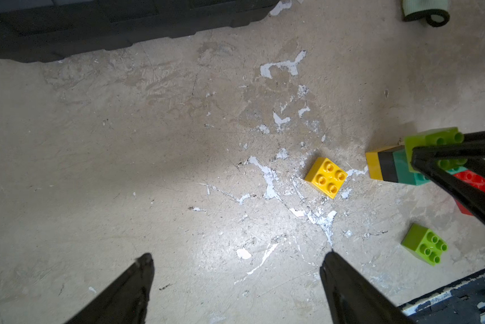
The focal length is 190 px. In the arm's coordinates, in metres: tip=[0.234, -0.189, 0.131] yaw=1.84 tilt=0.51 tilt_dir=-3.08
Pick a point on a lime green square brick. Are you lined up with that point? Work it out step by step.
Lime green square brick: at (423, 243)
Where the gripper would land: (229, 207)
Error right in the picture: about 0.232 m
Error up in the picture: about -0.044 m
Picture right, in the arm's axes = (cos(yaw), sin(yaw)) = (cos(1.84), sin(1.84)) = (-0.266, 0.964)
Picture up, in the arm's axes = (-sin(yaw), cos(yaw)) = (-0.964, -0.266)
Move = error right * picture right + error up * picture up = 0.232 * (-0.266, 0.964) + (-0.044) * (-0.964, -0.266) = (-0.019, 0.235) m
Goal = tip + move = (0.234, -0.189) + (-0.019, 0.235) = (0.215, 0.046) m
Distance to move = sqrt((-0.019)^2 + 0.235^2) = 0.236 m
Lined up (within 0.02 m)? 0.236 >= 0.02, so no
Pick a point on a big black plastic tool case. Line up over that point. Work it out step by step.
Big black plastic tool case: at (44, 26)
Where the gripper would land: (229, 207)
Error right in the picture: about -0.144 m
Error up in the picture: about 0.144 m
Picture right, in the arm's axes = (cos(yaw), sin(yaw)) = (cos(1.84), sin(1.84)) = (-0.266, 0.964)
Picture up, in the arm's axes = (-sin(yaw), cos(yaw)) = (-0.964, -0.266)
Move = error right * picture right + error up * picture up = -0.144 * (-0.266, 0.964) + 0.144 * (-0.964, -0.266) = (-0.101, -0.177) m
Goal = tip + move = (0.234, -0.189) + (-0.101, -0.177) = (0.133, -0.366) m
Distance to move = sqrt((-0.101)^2 + (-0.177)^2) = 0.204 m
Lined up before the move (within 0.02 m)? 0.204 >= 0.02, so no
